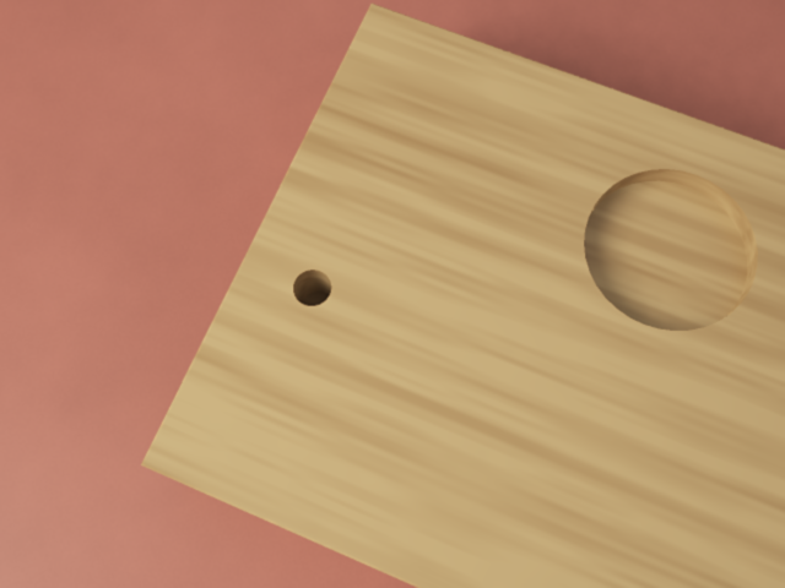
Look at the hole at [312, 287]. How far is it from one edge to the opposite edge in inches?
0.4 in
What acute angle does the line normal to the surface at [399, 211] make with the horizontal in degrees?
90°
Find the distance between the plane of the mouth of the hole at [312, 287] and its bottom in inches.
0.8 in
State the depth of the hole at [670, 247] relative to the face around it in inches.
0.3 in
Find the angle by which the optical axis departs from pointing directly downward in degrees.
17°
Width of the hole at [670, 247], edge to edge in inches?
1.8 in
